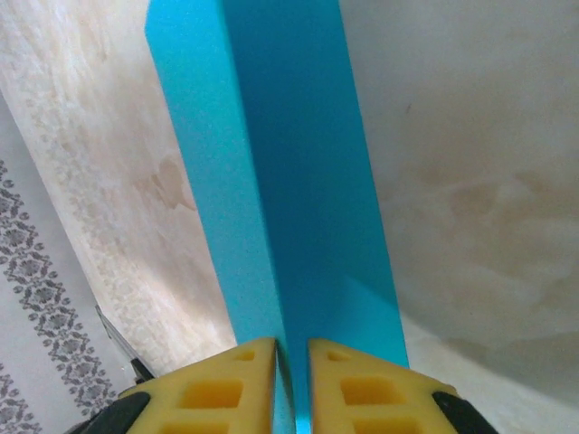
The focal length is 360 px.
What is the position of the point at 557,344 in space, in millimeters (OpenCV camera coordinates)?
(54, 25, 71)

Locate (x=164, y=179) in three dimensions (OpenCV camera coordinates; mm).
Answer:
(-67, -22, 190)

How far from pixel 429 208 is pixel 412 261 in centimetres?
1.6

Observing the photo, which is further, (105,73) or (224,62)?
(105,73)

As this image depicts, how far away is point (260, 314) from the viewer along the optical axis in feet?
0.31

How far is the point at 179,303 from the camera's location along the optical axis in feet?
0.85

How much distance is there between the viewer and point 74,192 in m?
0.41

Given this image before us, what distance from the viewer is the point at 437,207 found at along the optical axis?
0.261ft

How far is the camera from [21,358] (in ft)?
2.10

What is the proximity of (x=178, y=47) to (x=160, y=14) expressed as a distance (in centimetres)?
1.5

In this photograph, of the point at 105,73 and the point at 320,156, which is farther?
the point at 105,73

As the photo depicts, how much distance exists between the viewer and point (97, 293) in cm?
61.8

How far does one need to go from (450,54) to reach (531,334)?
0.06 meters

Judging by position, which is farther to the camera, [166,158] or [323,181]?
[166,158]

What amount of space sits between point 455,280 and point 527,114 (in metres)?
0.04

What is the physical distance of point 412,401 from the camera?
61mm

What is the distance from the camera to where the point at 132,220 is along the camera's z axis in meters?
0.27

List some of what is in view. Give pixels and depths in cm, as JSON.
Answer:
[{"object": "paper", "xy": [289, 181], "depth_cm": 7.5}]
